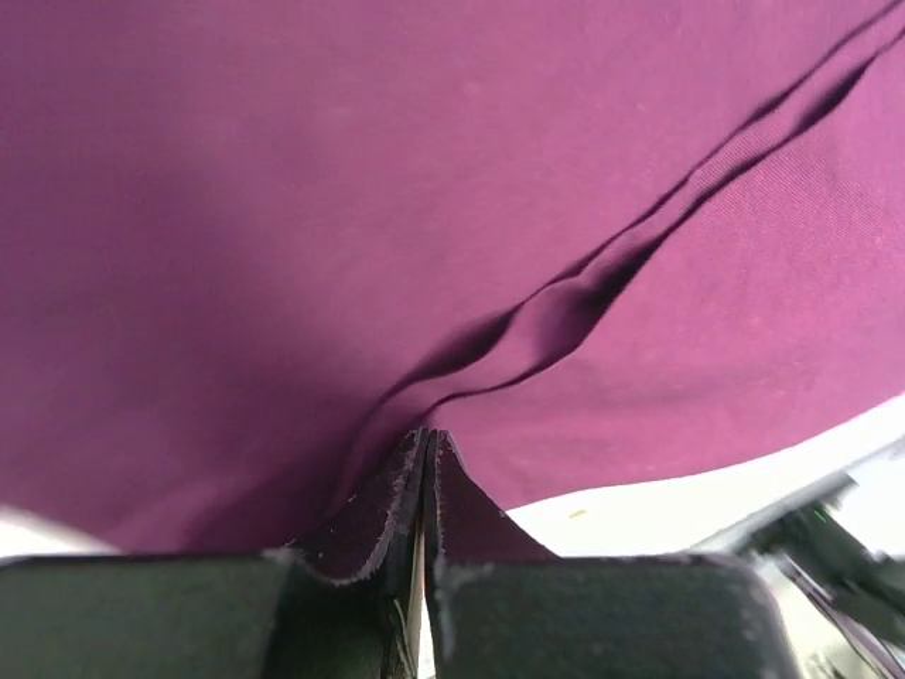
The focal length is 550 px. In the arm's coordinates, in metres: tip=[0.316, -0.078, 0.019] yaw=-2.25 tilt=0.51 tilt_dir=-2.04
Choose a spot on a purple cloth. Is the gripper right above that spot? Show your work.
Purple cloth: at (283, 212)
Spot straight below the gripper: (415, 411)
Error right in the image ~ -0.023 m
Error up in the image ~ 0.066 m
Image right, in the arm's axes = (cos(yaw), sin(yaw)) = (cos(-2.25), sin(-2.25)) = (-0.628, -0.778)
Image up, in the arm's axes = (-sin(yaw), cos(yaw)) = (0.778, -0.628)
Move = error right * image right + error up * image up = -0.023 * (-0.628, -0.778) + 0.066 * (0.778, -0.628) = (0.066, -0.024) m
Target = tip + move = (0.316, -0.078) + (0.066, -0.024) = (0.382, -0.102) m
Length of the move = sqrt(0.066**2 + (-0.024)**2) = 0.070 m
Lined up (within 0.02 m)? 0.070 >= 0.02, so no
